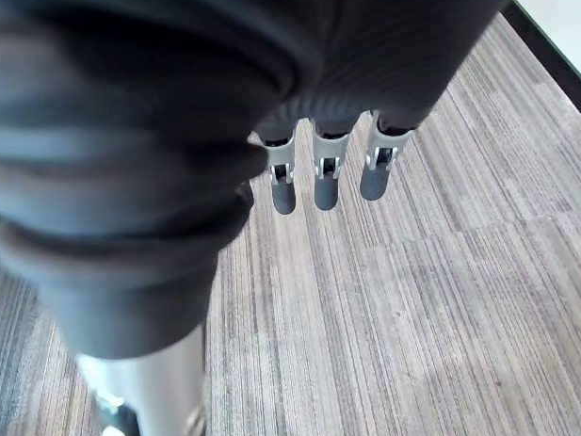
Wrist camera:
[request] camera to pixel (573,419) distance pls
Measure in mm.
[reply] Somewhere near 372 mm.
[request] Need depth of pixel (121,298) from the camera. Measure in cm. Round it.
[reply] I'd estimate 6 cm.
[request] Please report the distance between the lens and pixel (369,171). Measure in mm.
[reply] Its depth is about 161 mm.
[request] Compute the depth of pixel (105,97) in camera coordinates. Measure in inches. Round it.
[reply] About 2 in.
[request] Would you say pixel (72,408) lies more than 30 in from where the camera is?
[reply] no
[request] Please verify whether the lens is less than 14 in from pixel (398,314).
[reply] no
